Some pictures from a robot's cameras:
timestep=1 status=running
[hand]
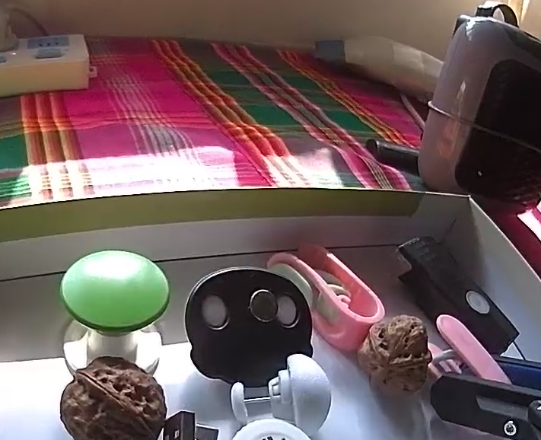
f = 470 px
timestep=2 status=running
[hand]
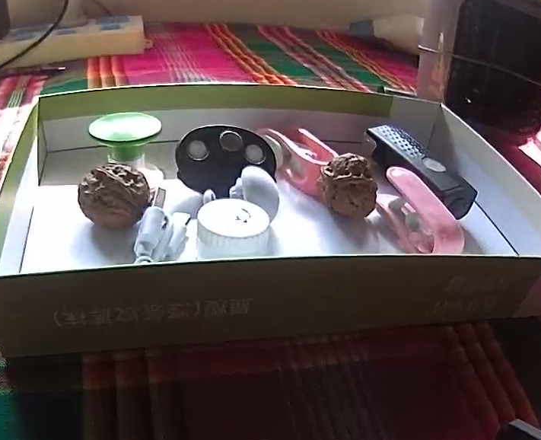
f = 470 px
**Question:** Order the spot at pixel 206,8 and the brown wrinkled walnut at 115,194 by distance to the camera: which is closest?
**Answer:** The brown wrinkled walnut at 115,194

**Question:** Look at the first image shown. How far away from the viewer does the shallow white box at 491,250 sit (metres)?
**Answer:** About 0.232 meters

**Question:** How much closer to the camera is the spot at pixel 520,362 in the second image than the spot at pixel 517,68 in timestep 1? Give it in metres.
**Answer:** 0.089 meters

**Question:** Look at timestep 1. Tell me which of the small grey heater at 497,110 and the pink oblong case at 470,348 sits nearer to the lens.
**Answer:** The pink oblong case

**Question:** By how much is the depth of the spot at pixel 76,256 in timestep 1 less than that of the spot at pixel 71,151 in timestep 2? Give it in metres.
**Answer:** 0.072 meters

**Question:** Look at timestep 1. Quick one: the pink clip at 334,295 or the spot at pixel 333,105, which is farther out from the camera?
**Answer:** The spot at pixel 333,105

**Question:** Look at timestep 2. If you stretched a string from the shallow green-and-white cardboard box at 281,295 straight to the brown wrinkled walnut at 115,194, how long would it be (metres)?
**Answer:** About 0.080 meters

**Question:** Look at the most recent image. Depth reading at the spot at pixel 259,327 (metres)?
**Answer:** About 0.148 meters

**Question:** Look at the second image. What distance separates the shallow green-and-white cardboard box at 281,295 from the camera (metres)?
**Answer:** About 0.141 meters

